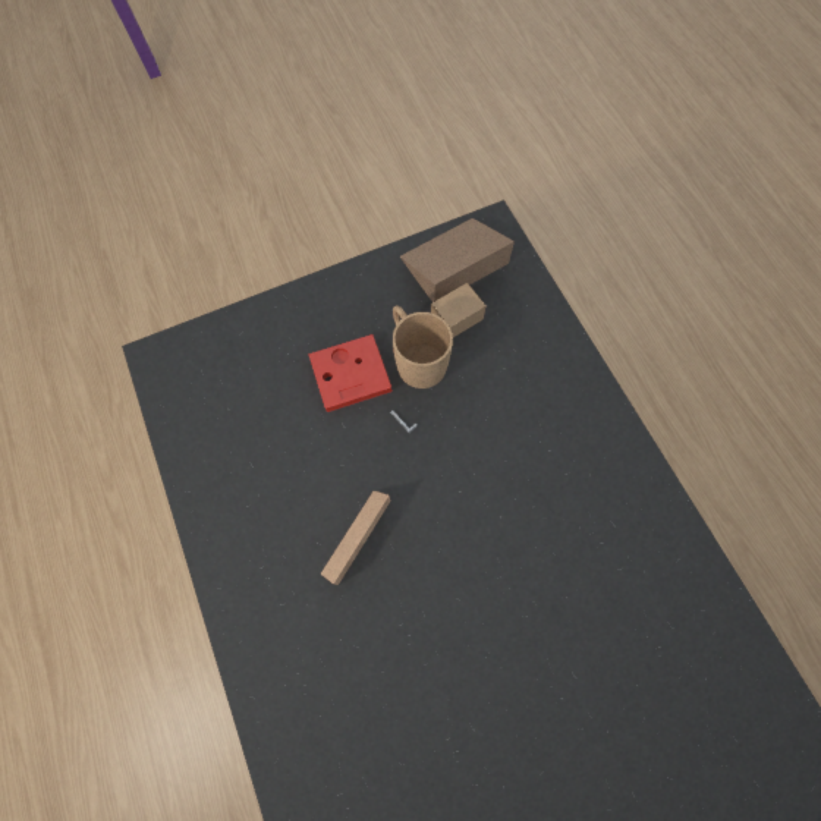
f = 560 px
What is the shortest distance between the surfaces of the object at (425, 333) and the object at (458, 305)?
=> 0.8 inches
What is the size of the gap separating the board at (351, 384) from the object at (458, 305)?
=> 4.2 inches
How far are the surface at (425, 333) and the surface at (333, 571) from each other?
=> 15.4 inches
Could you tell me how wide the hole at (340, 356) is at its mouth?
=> 1.2 inches
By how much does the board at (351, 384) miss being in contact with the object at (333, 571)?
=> 5.7 inches
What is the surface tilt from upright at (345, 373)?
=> 90°
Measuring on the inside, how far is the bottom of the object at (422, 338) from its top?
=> 3.7 inches
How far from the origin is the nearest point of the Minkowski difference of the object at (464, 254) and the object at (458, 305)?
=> 0.6 inches
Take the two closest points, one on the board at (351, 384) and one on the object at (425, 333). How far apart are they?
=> 0.8 inches
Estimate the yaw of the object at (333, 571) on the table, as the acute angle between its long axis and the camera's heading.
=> 34°
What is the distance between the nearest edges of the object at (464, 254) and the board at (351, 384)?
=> 4.8 inches
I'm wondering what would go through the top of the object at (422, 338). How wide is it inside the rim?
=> 3.2 inches
